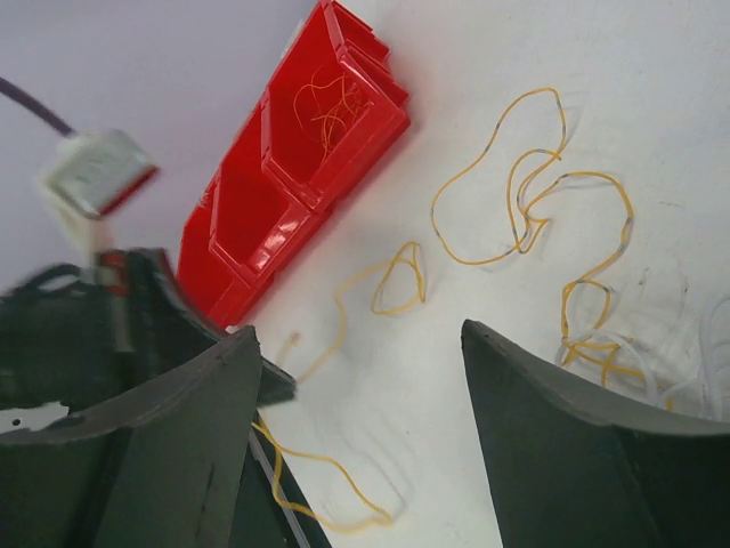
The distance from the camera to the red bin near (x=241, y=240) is 48.3 centimetres.
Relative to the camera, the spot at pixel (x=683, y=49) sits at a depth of 20.8 centimetres.
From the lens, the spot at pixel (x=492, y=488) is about 12.0 centimetres away.
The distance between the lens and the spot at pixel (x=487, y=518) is 21.5 centimetres.
